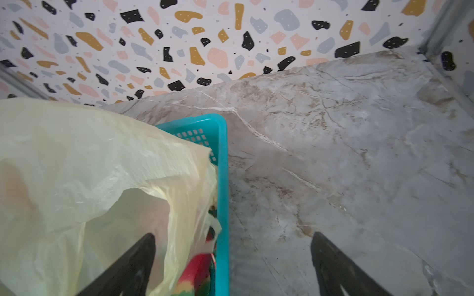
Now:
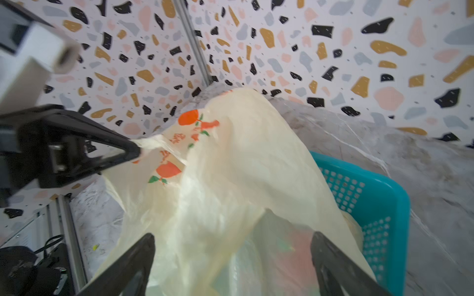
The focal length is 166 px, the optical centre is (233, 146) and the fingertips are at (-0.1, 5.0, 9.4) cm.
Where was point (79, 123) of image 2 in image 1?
out of view
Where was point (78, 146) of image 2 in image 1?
out of view
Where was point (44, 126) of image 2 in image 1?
out of view
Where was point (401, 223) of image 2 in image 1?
[221, 139]
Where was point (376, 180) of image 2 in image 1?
[205, 120]
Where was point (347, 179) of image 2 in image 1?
[192, 132]
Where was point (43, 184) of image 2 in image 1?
out of view
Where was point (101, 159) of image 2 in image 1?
out of view
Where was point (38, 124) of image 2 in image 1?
out of view
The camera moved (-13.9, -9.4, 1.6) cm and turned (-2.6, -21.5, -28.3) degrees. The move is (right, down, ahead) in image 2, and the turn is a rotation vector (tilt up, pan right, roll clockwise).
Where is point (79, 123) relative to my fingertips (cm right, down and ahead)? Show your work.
Same point in image 1: out of view, so can't triangulate
Estimated depth ~ 16.7 cm
Right of the camera ~ -15.6 cm
Down from the camera ~ -2.2 cm
Offset = (right, down, depth) - fingertips = (-15.6, -2.2, 16.7) - (-0.1, 5.0, 9.4) = (-15.5, -7.2, 7.3) cm
Between the fingers? no
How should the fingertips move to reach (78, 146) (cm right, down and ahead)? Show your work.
Same point in image 1: out of view, so can't triangulate
Estimated depth ~ 17.4 cm
Right of the camera = (x - centre x) * depth / focal length = (78 - 233) * 17.4 / 166 = -16.2 cm
Down from the camera = (y - centre y) * depth / focal length = (146 - 146) * 17.4 / 166 = 0.0 cm
Offset = (right, down, depth) - fingertips = (-16.2, 0.0, 17.4) - (-0.1, 5.0, 9.4) = (-16.1, -5.0, 8.0) cm
Between the fingers? no
